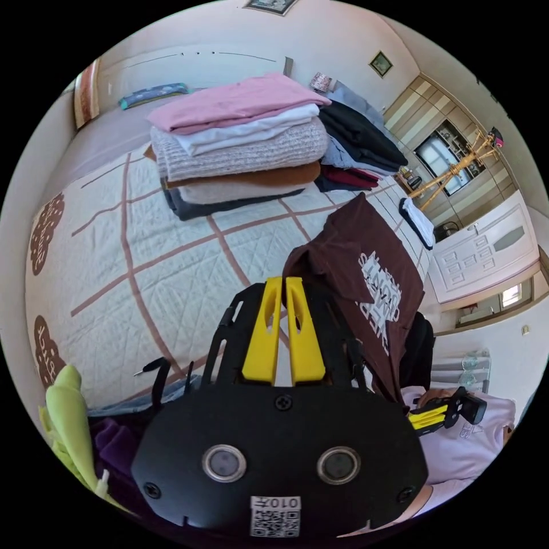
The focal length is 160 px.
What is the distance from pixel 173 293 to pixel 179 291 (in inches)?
0.42

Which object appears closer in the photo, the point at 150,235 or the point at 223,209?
the point at 150,235

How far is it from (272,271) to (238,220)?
0.133 meters

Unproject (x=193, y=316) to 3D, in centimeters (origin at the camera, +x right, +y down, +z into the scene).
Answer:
(-13.8, 5.9, 23.9)

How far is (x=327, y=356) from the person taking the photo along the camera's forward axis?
67 mm

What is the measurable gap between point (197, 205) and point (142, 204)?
155mm

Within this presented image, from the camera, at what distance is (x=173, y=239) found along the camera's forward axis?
26.2cm

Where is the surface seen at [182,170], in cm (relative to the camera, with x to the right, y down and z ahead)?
(-12.1, -14.1, 15.5)

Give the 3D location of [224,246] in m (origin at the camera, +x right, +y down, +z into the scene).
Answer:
(-0.100, -0.064, 0.292)

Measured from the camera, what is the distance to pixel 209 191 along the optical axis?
23.5 centimetres

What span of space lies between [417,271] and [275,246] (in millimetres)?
625

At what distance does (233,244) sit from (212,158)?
161 millimetres

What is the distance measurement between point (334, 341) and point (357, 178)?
1.961 ft

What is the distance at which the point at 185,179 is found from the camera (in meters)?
0.182

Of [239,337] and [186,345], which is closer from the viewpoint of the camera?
[239,337]

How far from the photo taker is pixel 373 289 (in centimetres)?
38.2

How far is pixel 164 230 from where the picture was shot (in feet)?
0.855

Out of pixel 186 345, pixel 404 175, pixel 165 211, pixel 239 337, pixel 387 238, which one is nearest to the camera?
pixel 239 337

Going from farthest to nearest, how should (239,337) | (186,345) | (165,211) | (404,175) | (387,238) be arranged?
1. (404,175)
2. (387,238)
3. (165,211)
4. (186,345)
5. (239,337)

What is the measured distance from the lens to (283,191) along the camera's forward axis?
351 mm

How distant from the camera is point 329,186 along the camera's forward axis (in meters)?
0.447

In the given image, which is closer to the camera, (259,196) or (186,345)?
(186,345)

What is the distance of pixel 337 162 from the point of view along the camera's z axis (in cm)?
34.1
